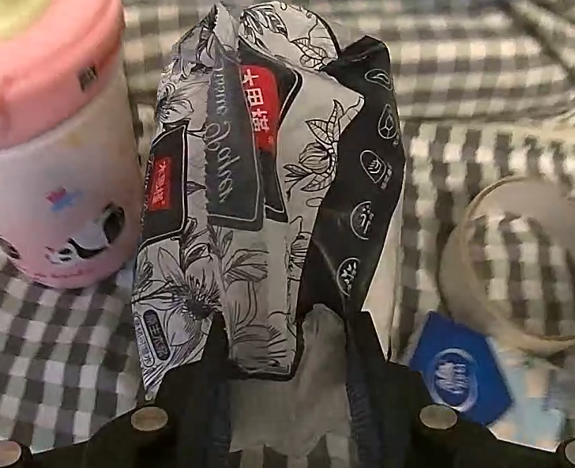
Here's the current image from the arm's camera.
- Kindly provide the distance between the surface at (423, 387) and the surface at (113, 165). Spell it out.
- one hundred thirty-seven millimetres
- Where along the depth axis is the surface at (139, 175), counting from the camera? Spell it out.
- two hundred ten millimetres
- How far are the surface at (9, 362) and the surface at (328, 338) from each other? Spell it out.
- one hundred fifty-seven millimetres
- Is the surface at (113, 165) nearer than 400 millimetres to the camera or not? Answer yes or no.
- yes
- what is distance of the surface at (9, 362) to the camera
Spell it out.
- one hundred ninety millimetres
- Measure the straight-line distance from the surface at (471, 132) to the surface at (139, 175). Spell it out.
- one hundred eighty-two millimetres
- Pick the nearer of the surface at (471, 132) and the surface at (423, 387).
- the surface at (423, 387)
